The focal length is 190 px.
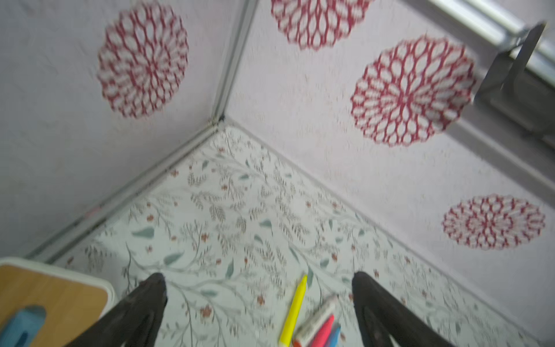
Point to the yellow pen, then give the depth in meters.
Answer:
(295,310), 0.329 meters

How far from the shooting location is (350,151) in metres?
0.520

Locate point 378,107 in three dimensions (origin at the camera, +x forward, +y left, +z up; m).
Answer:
(0.440, -0.267, 0.137)

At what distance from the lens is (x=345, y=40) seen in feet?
1.315

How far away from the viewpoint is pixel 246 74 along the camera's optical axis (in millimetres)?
522

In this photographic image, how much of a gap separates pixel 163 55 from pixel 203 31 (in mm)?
99

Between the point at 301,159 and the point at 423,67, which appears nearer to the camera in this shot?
the point at 423,67

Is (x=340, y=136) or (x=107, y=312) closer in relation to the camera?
(x=107, y=312)

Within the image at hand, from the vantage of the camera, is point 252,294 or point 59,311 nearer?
point 59,311

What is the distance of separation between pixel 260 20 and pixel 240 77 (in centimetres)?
13.4

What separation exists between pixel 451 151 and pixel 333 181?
10.56 inches

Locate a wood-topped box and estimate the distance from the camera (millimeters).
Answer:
(45, 297), 193 millimeters

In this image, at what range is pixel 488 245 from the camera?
1.662ft

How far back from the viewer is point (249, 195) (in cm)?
44.4

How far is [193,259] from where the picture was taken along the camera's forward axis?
1.056ft

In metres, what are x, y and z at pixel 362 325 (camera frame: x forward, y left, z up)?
(0.087, -0.045, -0.064)

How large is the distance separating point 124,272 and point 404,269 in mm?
621

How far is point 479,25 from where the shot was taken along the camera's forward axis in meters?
0.297

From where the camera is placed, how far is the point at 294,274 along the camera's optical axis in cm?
37.6
